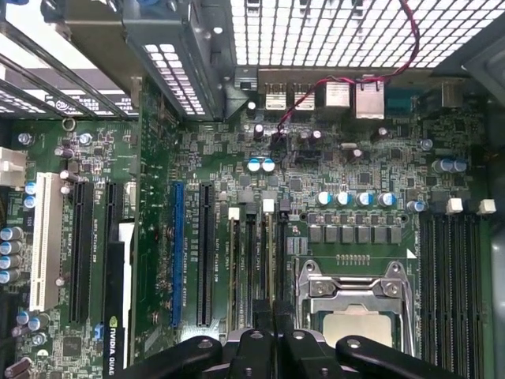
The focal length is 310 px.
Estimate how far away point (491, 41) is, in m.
0.144
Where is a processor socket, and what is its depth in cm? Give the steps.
Pixel: (355, 317)
Opposite edges: (323, 326), (390, 326)
Span in pixels = 390 - 323 = 67 px
Real span ≈ 4.2 cm
Depth = focal length × real span / span in pixels = 310 × 4.2 / 67 = 19.4 cm
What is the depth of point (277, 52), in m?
0.160
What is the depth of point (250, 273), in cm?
20.1
